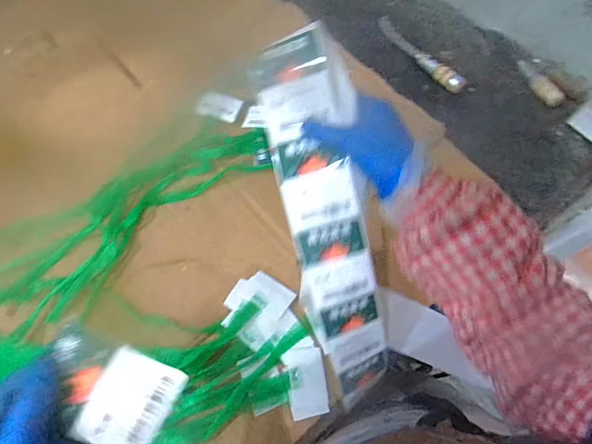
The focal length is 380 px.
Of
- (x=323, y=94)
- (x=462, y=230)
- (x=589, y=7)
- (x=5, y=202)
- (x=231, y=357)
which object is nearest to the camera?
(x=462, y=230)

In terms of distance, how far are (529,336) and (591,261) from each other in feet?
0.91

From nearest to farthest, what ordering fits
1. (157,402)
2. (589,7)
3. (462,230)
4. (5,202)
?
(157,402)
(462,230)
(5,202)
(589,7)

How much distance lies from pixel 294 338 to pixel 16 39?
25.90 inches

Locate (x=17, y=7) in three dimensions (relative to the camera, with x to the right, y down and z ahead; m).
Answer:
(-0.481, -0.369, 0.666)

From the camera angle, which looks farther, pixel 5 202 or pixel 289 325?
pixel 5 202

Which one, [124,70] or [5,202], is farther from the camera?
[124,70]

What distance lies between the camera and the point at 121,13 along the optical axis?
26.35 inches

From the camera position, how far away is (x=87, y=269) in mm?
469

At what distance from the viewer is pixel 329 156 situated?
0.34m

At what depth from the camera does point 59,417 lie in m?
0.23

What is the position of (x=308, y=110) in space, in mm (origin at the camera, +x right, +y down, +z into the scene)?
(12, -98, 338)

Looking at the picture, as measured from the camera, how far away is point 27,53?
62.2 cm

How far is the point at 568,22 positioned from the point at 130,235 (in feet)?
2.58

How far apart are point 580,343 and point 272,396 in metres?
0.29

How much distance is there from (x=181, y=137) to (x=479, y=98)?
1.579 feet

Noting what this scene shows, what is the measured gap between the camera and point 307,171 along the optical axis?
34.0cm

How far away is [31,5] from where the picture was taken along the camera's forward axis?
674 mm

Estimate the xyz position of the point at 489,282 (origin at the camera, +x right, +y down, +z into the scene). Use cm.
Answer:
(14.6, 4.6, 28.7)

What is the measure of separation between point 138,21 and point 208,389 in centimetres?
60.3

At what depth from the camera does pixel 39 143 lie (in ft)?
1.81

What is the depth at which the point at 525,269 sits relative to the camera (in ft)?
0.94

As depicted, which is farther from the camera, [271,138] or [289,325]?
[289,325]
